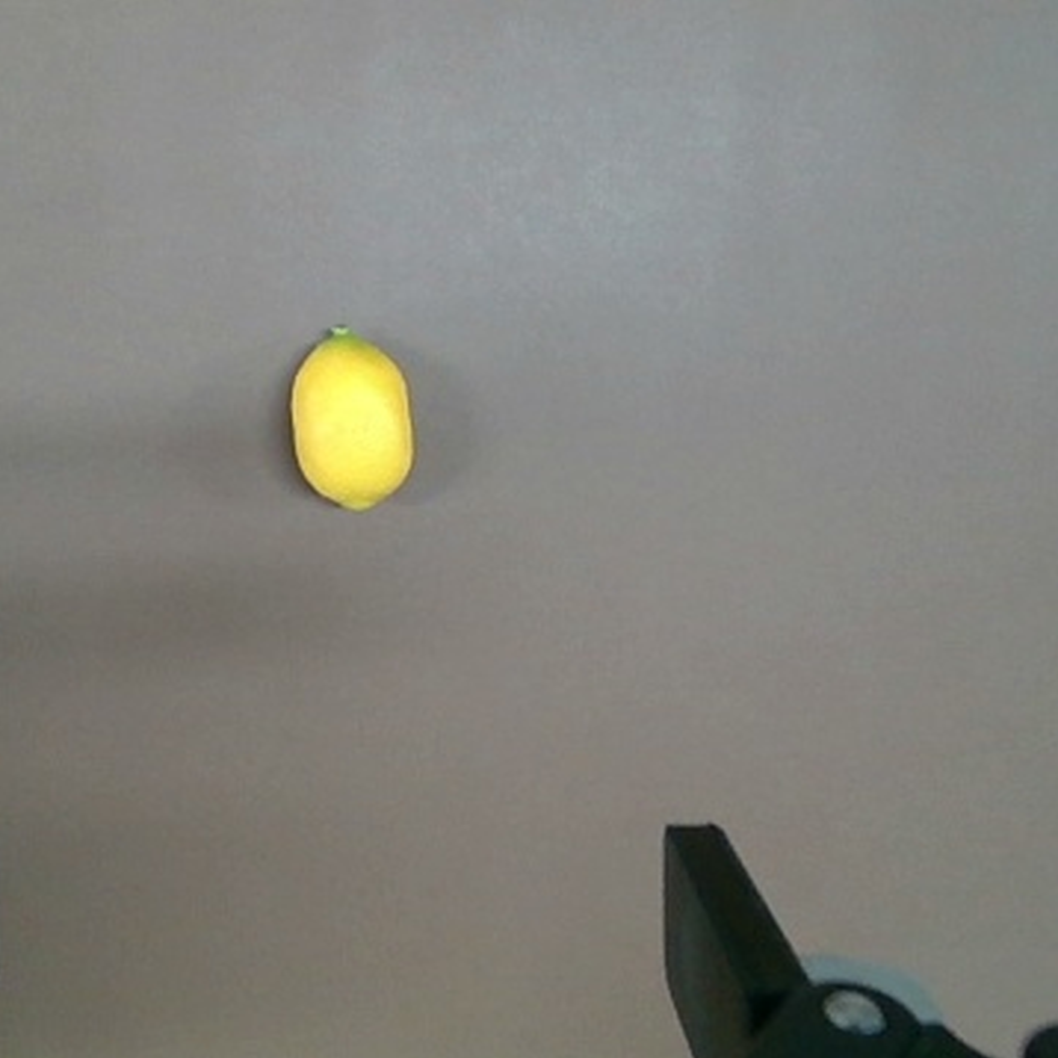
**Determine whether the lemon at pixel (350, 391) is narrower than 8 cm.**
yes

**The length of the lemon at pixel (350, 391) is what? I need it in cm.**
9 cm

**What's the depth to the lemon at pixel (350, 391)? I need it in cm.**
56 cm

